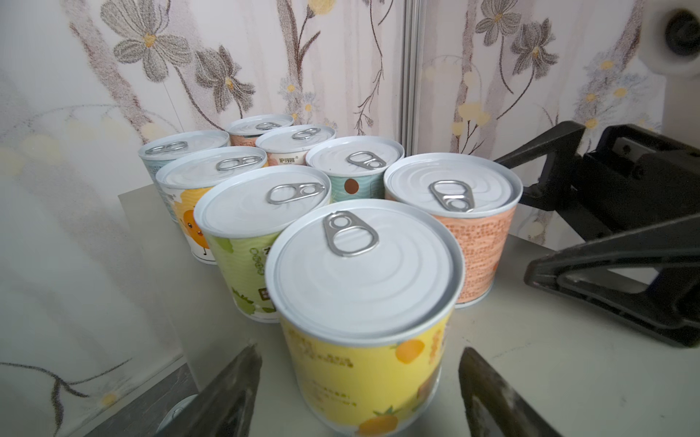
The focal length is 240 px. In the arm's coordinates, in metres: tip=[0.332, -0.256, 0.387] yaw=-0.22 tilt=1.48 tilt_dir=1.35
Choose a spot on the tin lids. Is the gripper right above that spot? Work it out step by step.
Tin lids: pixel (364, 265)
Spot straight below the gripper: (355, 356)
Error right in the picture: about 0.006 m
Error up in the picture: about 0.017 m
Picture right, in the arm's axes = (cos(yaw), sin(yaw)) = (cos(-0.22), sin(-0.22)) = (0.976, -0.218)
Picture up, in the arm's axes = (-sin(yaw), cos(yaw)) = (0.218, 0.976)
Move = error right * picture right + error up * picture up = 0.006 * (0.976, -0.218) + 0.017 * (0.218, 0.976) = (0.010, 0.015) m
Target = tip + move = (0.332, -0.256) + (0.010, 0.015) = (0.342, -0.241) m
Length of the move = sqrt(0.010^2 + 0.015^2) = 0.018 m
Lined up (within 0.02 m)? 0.018 < 0.02, so yes
